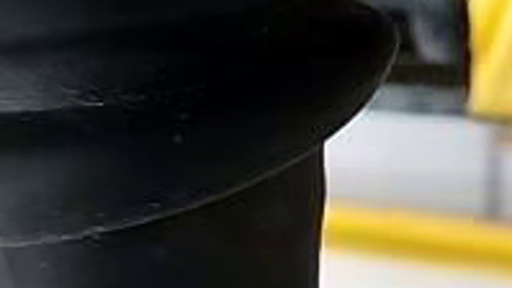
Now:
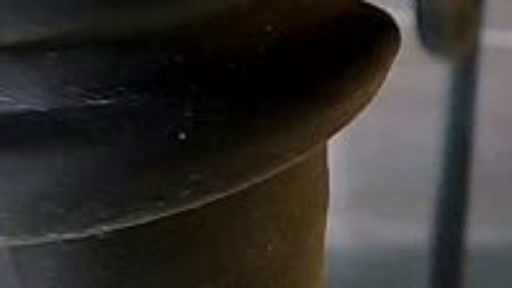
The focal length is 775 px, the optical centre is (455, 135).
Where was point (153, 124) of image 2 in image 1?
on the gripper
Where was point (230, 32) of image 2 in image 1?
on the gripper
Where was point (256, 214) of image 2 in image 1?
on the gripper
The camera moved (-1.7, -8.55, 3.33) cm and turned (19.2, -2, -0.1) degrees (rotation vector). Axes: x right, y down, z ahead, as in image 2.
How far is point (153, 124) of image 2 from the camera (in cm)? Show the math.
In image 1: it moves with the camera, so can't triangulate
Depth by eye ≈ 6.1 cm
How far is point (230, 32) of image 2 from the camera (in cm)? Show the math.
In image 1: it moves with the camera, so can't triangulate
Depth by eye ≈ 6.2 cm
